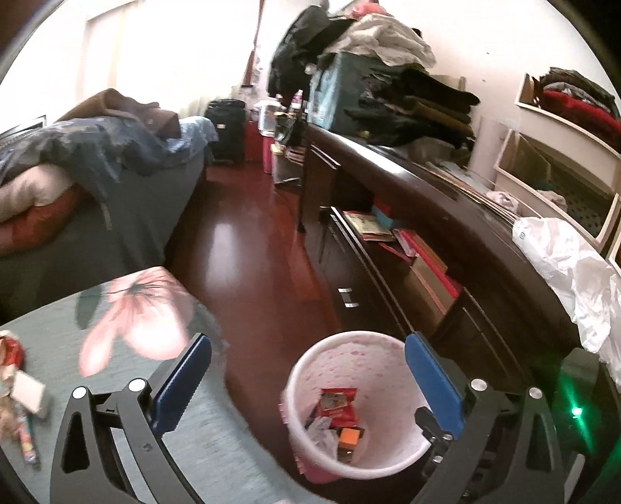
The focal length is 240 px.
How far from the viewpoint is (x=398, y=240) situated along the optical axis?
724mm

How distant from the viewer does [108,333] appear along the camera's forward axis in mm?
189

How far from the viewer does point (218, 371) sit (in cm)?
34.1

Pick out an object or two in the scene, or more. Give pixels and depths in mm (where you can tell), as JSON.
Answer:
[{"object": "black suitcase", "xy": [225, 128], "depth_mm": 2098}, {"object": "pink-speckled white trash bin", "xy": [311, 361], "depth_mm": 312}, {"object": "red wrapper", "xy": [336, 403], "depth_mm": 433}, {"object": "white plastic bag", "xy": [575, 271]}, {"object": "floral grey-green bedspread", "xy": [128, 310], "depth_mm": 221}, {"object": "orange block", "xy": [349, 436], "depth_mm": 373}]

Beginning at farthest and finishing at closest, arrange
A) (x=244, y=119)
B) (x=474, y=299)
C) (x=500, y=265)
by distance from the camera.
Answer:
(x=244, y=119) → (x=474, y=299) → (x=500, y=265)

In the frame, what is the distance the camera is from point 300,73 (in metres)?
0.969

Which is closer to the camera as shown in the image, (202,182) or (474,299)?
(474,299)

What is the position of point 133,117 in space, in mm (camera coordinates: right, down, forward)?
(-506, -435, 451)

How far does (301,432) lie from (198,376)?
0.196 meters

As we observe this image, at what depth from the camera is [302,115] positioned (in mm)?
1345

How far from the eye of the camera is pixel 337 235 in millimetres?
809

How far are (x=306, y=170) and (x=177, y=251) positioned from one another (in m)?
0.819

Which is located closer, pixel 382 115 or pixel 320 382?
pixel 320 382

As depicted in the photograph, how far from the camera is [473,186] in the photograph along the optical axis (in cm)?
41.4

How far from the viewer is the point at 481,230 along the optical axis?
0.266 m

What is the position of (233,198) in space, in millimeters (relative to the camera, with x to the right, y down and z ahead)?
(-565, -526, 1736)

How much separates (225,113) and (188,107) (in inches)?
22.87

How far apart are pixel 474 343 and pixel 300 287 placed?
858 millimetres
